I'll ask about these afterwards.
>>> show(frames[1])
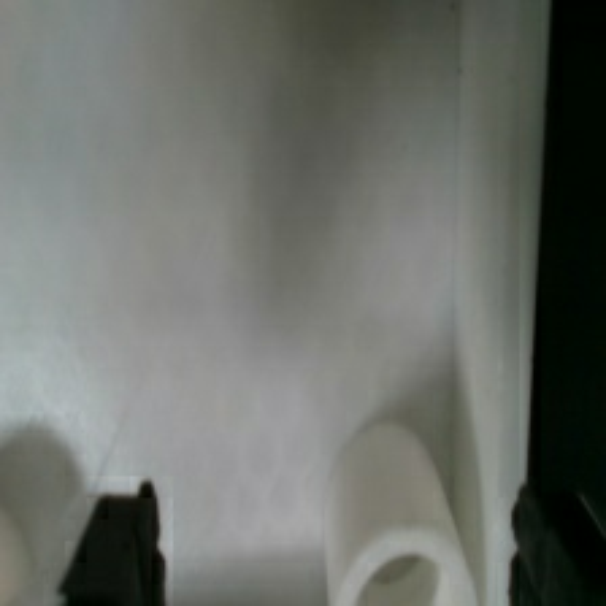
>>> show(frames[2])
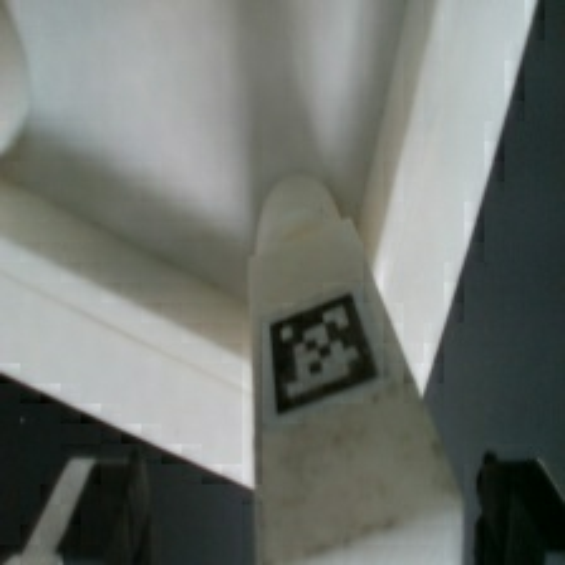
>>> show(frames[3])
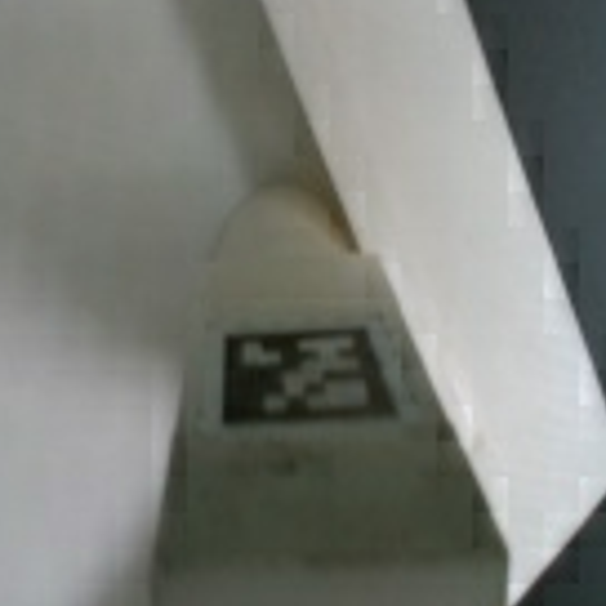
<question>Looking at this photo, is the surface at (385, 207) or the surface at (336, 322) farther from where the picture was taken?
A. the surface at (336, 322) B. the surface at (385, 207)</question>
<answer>B.</answer>
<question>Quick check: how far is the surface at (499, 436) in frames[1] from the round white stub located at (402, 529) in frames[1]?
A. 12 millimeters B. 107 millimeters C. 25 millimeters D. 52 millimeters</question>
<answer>C.</answer>
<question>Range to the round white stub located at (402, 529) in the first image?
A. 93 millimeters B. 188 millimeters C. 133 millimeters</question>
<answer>A.</answer>
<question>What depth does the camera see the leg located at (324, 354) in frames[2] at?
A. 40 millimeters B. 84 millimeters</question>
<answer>B.</answer>
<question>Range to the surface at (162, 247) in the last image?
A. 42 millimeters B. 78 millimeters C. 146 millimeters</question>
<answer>C.</answer>
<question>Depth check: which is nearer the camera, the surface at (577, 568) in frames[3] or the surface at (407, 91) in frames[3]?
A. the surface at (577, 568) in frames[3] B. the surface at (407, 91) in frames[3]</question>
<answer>B.</answer>
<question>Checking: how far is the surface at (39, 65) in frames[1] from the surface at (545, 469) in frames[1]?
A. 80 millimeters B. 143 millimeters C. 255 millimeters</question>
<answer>B.</answer>
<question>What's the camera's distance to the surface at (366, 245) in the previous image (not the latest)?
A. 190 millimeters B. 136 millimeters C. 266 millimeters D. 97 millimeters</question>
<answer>B.</answer>
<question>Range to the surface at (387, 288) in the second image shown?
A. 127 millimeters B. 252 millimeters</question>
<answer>A.</answer>
